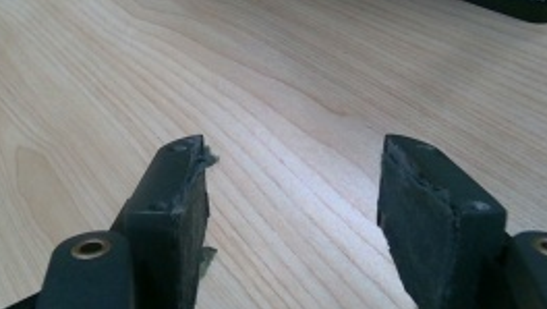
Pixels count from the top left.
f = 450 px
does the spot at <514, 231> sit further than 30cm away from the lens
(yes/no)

no

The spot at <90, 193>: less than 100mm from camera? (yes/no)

no

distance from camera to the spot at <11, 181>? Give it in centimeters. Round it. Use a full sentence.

The spot at <11, 181> sits 25cm from the camera.

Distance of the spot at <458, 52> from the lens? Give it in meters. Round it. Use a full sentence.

From where the picture was taken, the spot at <458, 52> is about 0.20m away.

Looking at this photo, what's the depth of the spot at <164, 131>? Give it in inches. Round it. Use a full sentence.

The spot at <164, 131> is at a depth of 9in.

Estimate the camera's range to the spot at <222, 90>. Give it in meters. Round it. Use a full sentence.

The spot at <222, 90> sits 0.23m from the camera.

